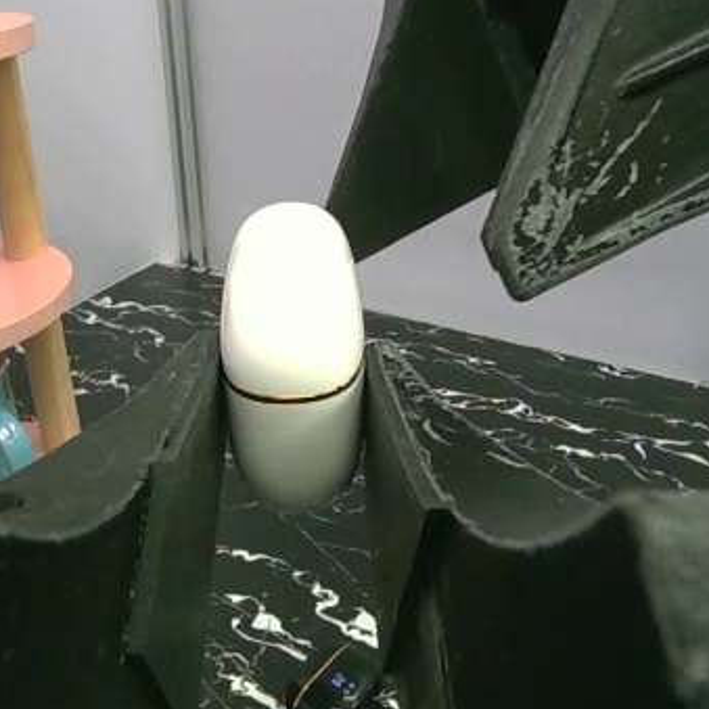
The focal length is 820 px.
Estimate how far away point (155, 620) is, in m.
0.070
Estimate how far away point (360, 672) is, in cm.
46.0
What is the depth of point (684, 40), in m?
0.131
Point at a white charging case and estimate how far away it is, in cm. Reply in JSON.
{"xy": [291, 318], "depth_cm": 12.1}
